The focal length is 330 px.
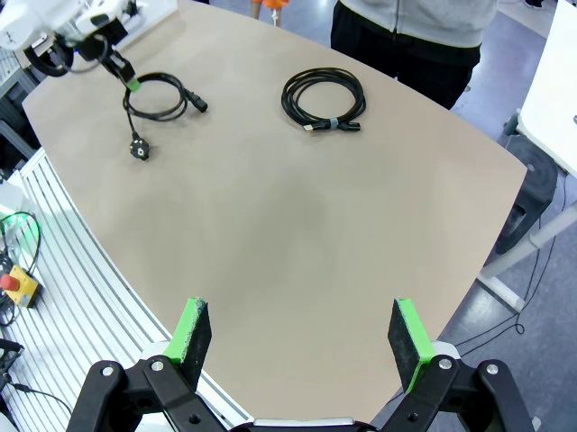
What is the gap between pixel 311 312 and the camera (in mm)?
423

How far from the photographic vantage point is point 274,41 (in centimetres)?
65.8

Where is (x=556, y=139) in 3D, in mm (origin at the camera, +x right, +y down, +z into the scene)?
(566, -182, 506)

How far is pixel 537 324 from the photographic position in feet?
3.706

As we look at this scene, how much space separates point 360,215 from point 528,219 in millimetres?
1044

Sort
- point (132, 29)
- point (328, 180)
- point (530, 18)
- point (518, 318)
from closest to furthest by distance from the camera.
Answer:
1. point (328, 180)
2. point (132, 29)
3. point (518, 318)
4. point (530, 18)

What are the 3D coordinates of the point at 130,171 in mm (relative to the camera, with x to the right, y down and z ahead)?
(-293, -99, 548)

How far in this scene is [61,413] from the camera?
50.9cm

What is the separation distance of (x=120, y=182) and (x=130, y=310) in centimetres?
25.9

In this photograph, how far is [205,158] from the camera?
1.770 ft

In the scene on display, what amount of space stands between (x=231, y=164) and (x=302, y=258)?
202 mm

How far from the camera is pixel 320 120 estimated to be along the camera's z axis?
52.8 centimetres

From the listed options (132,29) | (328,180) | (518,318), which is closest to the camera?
(328,180)

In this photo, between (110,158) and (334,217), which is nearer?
(334,217)

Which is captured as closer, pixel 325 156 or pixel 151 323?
pixel 325 156

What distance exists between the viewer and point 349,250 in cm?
45.4

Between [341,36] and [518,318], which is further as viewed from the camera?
[518,318]

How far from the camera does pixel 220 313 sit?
1.421ft

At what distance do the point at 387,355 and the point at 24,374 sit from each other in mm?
817

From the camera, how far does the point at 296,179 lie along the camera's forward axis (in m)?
0.506

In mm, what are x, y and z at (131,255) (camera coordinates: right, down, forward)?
(-253, 49, 481)

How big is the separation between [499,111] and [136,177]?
1.996 metres

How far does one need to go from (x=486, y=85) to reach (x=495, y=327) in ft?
4.949
